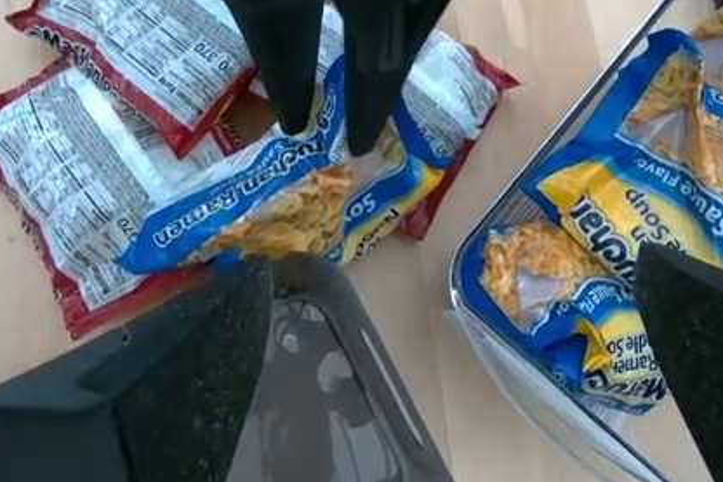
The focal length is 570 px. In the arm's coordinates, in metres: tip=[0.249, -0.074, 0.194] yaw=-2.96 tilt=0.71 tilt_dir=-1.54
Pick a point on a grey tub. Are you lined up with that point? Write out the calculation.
Grey tub: at (348, 378)
Going straight down, the gripper lands at: (371, 346)
Error right in the image ≈ -0.011 m
Error up in the image ≈ -0.016 m
Image right, in the arm's axes = (cos(yaw), sin(yaw)) = (cos(-2.96), sin(-2.96)) = (-0.984, -0.181)
Image up, in the arm's axes = (-sin(yaw), cos(yaw)) = (0.181, -0.984)
Move = error right × image right + error up × image up = -0.011 × (-0.984, -0.181) + (-0.016) × (0.181, -0.984) = (0.008, 0.018) m
Target = tip + move = (0.249, -0.074) + (0.008, 0.018) = (0.257, -0.056) m
Length of the move = √(0.008² + 0.018²) = 0.01970 m
Lined up (within 0.02 m)? 0.01970 < 0.02, so yes
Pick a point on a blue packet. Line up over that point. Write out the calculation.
Blue packet: at (261, 213)
Going straight down, the gripper lands at: (371, 346)
Error right in the image ≈ -0.053 m
Error up in the image ≈ 0.049 m
Image right, in the arm's axes = (cos(yaw), sin(yaw)) = (cos(-2.96), sin(-2.96)) = (-0.984, -0.181)
Image up, in the arm's axes = (-sin(yaw), cos(yaw)) = (0.181, -0.984)
Move = error right × image right + error up × image up = -0.053 × (-0.984, -0.181) + 0.049 × (0.181, -0.984) = (0.061, -0.039) m
Target = tip + move = (0.249, -0.074) + (0.061, -0.039) = (0.310, -0.113) m
Length of the move = √(0.061² + (-0.039)²) = 0.072 m
Lined up before moving (within 0.02 m)? 0.072 ≥ 0.02, so no
